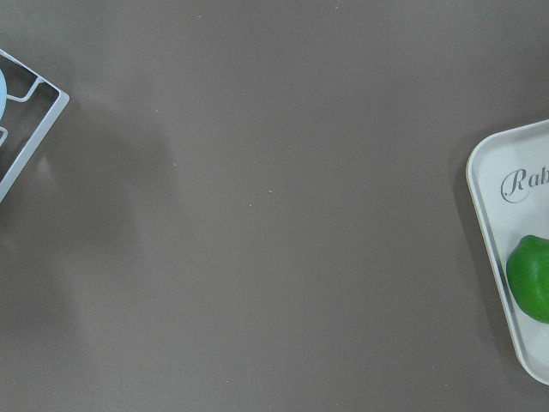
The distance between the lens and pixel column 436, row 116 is 35.4 centimeters.
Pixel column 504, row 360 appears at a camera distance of 34.5 centimeters.
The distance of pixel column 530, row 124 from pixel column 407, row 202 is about 12.3 centimeters.
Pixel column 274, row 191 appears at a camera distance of 35.6 centimeters.
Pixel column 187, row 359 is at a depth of 35.3 centimeters.
